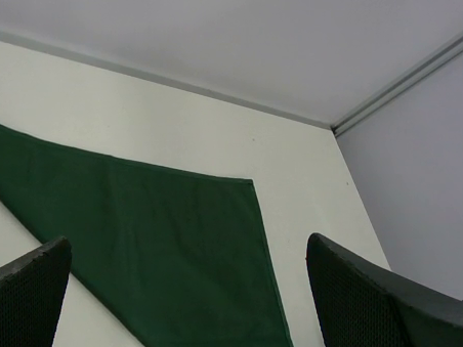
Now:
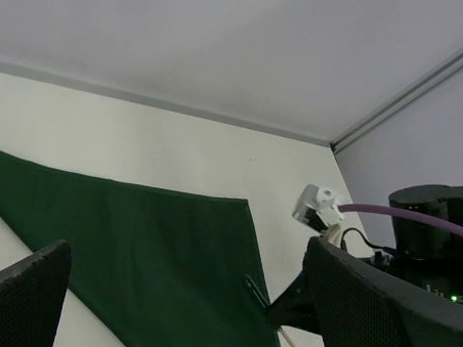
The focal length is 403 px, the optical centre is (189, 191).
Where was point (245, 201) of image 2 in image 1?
[249, 181]
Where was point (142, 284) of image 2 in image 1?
[146, 265]
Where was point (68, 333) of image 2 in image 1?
[68, 317]
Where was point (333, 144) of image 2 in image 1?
[334, 128]
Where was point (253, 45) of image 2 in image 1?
[259, 17]
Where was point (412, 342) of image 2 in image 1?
on the gripper
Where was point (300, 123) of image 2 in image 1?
[302, 104]
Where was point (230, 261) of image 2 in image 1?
[236, 243]
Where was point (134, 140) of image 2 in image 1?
[134, 116]
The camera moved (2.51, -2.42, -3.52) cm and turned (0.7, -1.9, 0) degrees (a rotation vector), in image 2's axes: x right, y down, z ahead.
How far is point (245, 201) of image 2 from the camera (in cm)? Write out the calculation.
In image 1: (249, 181)
Lens distortion: small
Corrected for the turn = (249, 181) rotated by (-0.7, 1.9, 0) degrees = (263, 186)
Disparity in x = 263 - 245 = 18 px
Pixels from centre = 263 - 189 = 74 px
Depth = (focal length * move right - pixels from centre * move ahead) / disparity = (403 * 2.51 - 74 * (-3.52)) / 18 = (1011.53 - (-260.48)) / 18 = 1272.01 / 18 = 70.7 cm
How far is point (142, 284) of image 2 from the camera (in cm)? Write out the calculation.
In image 1: (146, 265)
Lens distortion: small
Corrected for the turn = (146, 265) rotated by (-0.7, 1.9, 0) degrees = (159, 270)
Disparity in x = 159 - 142 = 17 px
Pixels from centre = 159 - 189 = -30 px
Depth = (focal length * move right - pixels from centre * move ahead) / disparity = (403 * 2.51 - (-30) * (-3.52)) / 17 = (1011.53 - 105.6) / 17 = 905.93 / 17 = 53.3 cm
